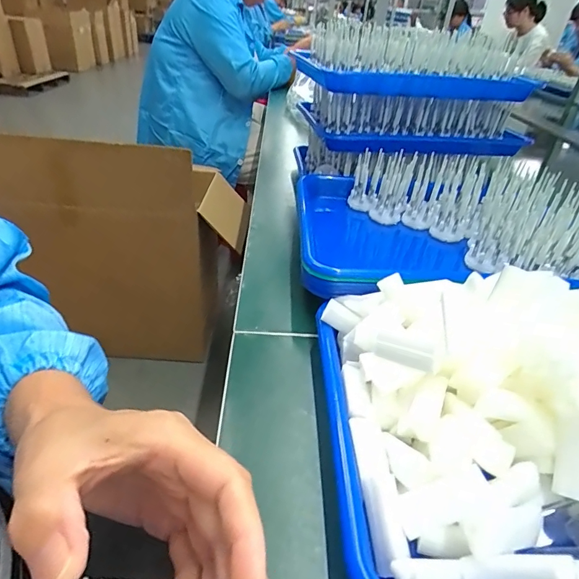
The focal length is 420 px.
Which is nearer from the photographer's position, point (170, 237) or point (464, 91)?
point (464, 91)

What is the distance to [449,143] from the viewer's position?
588mm

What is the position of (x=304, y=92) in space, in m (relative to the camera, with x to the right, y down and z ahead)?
(0.042, -0.567, 1.201)

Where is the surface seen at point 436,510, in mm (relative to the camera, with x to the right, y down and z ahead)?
(74, 111, 209)

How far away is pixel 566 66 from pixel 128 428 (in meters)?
2.802

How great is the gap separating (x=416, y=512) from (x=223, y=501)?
0.105 meters

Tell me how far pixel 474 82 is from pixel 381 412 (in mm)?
499

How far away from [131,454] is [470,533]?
160 mm

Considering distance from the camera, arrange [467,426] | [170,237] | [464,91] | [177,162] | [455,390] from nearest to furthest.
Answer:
[467,426], [455,390], [464,91], [177,162], [170,237]

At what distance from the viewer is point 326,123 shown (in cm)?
62.1

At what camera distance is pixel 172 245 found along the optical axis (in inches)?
42.69

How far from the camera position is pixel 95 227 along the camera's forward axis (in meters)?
1.067

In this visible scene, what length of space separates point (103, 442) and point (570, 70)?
109.17 inches

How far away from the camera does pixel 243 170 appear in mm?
1585

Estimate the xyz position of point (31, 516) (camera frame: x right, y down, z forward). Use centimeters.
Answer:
(-8.6, 7.5, 13.8)

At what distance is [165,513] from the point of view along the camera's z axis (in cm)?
19.6

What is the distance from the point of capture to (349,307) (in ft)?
1.132

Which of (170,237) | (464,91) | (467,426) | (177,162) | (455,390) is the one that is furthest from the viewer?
(170,237)

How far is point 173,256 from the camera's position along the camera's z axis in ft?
3.596

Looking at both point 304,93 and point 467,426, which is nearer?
point 467,426

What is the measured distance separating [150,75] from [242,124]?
14.88 inches

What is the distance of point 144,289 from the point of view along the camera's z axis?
1121mm

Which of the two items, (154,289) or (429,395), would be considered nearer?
(429,395)
